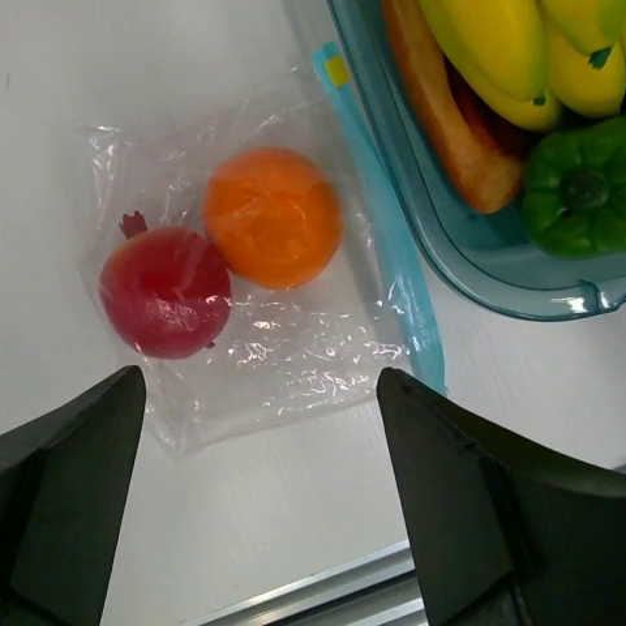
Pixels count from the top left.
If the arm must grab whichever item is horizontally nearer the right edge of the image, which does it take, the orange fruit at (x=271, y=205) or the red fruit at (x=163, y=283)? the orange fruit
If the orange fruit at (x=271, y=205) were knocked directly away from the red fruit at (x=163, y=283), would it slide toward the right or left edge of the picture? right
